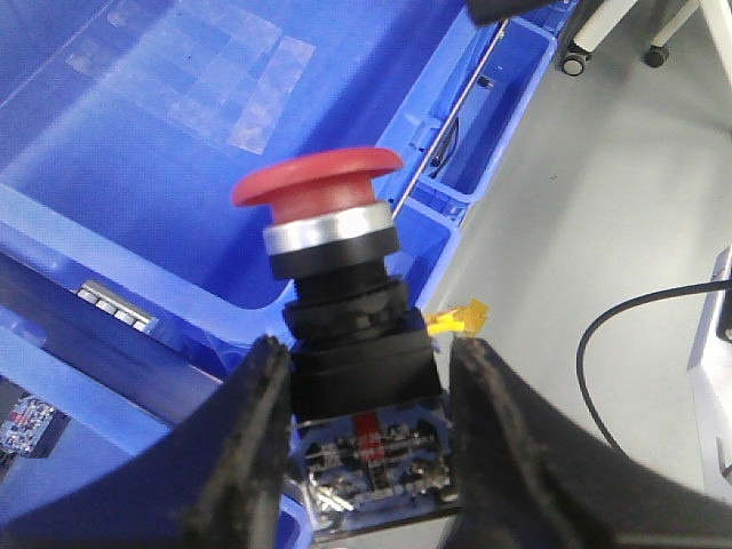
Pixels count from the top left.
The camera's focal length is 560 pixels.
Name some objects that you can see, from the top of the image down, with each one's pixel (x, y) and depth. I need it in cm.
- blue plastic bin: [128, 128], 48.1 cm
- blue plastic bin: [429, 240], 100.1 cm

